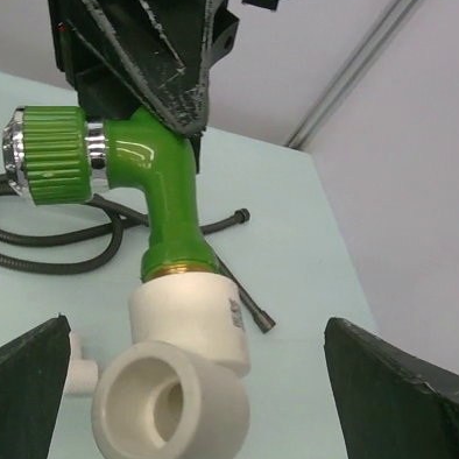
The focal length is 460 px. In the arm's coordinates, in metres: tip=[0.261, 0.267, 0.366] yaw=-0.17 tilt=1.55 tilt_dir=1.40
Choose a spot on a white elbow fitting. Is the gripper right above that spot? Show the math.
White elbow fitting: pixel (170, 408)
Spot straight below the gripper: (197, 328)
Gap right in the picture ≈ -0.004 m
Gap up in the picture ≈ -0.024 m
Picture right, in the arm's axes = (cos(yaw), sin(yaw)) = (cos(-0.17), sin(-0.17)) = (0.986, -0.169)
Picture up, in the arm's axes = (-sin(yaw), cos(yaw)) = (0.169, 0.986)
Move = gap right · picture right + gap up · picture up = -0.004 · (0.986, -0.169) + (-0.024) · (0.169, 0.986) = (-0.008, -0.023) m
New position = tip + move = (0.261, 0.267) + (-0.008, -0.023) = (0.253, 0.244) m
Distance to move = √((-0.008)² + (-0.023)²) = 0.024 m
Lined up (within 0.02 m)? 0.024 ≥ 0.02, so no
